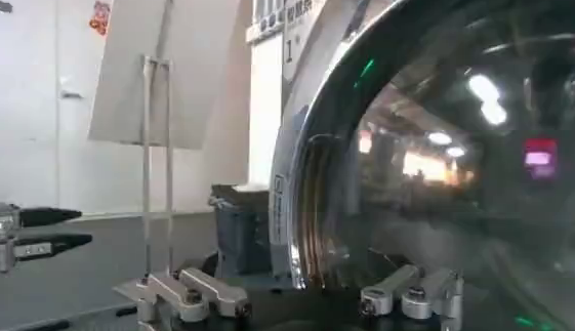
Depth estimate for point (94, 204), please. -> 3005 mm.
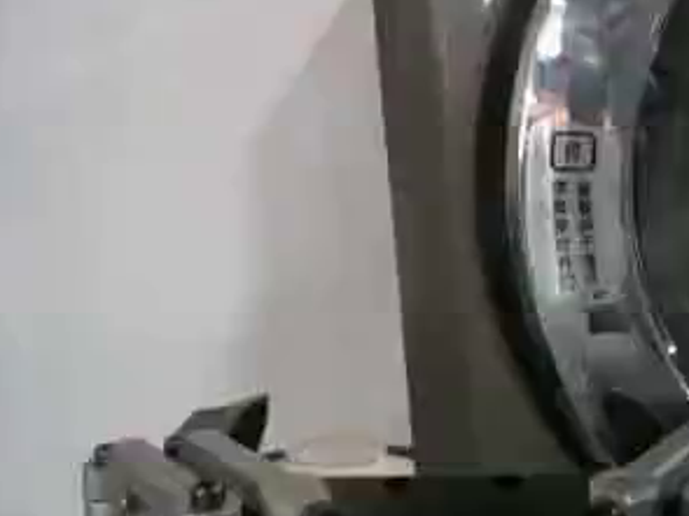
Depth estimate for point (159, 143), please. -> 1298 mm.
